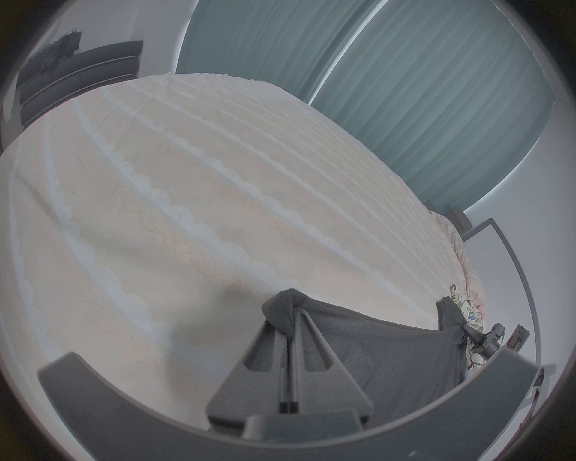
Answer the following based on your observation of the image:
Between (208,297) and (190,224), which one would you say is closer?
(208,297)

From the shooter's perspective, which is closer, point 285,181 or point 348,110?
point 285,181

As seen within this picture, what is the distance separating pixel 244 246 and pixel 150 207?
0.091m

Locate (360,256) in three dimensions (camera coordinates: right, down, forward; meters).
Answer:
(0.102, 0.037, 0.205)

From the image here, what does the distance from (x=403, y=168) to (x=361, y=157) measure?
934 millimetres

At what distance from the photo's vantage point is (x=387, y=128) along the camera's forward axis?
3.158ft

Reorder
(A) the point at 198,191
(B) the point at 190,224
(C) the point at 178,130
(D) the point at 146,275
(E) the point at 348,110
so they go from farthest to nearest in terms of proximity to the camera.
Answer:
(E) the point at 348,110 → (C) the point at 178,130 → (A) the point at 198,191 → (B) the point at 190,224 → (D) the point at 146,275

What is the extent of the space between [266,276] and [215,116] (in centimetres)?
30.0

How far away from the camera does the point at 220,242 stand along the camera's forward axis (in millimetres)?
125

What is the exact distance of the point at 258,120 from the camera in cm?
30.7

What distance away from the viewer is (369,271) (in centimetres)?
19.8

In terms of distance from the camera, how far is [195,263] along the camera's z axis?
106mm

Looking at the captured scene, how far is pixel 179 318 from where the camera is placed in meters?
0.081

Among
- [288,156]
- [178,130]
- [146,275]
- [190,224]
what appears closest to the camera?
[146,275]

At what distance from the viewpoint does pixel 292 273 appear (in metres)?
0.142

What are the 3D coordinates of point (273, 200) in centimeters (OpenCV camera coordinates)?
(-1.6, -3.4, 18.2)

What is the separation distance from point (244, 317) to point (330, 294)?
0.288ft

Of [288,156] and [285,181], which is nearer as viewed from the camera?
[285,181]

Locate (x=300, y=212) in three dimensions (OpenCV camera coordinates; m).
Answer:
(0.016, -0.021, 0.193)

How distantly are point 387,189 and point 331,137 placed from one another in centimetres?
28.1

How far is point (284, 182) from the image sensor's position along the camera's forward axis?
213 mm

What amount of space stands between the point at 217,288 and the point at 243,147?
20.3 cm

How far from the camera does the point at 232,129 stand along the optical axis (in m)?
0.233
